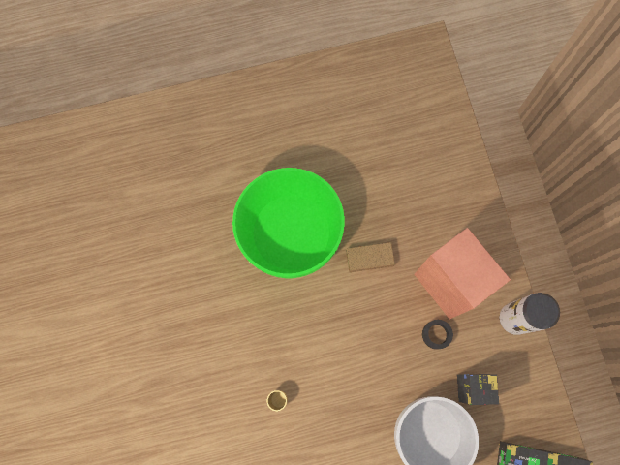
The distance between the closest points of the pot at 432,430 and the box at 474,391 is 0.01 metres.
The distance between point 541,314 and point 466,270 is 0.13 metres.
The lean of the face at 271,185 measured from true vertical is 13 deg.
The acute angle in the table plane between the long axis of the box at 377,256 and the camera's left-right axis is 8 deg.
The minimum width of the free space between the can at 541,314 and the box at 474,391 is 0.08 metres.
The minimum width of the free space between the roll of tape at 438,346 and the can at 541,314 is 0.08 metres.
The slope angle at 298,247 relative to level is 0 deg.
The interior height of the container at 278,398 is 0.05 metres.
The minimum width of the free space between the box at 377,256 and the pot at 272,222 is 0.02 metres.
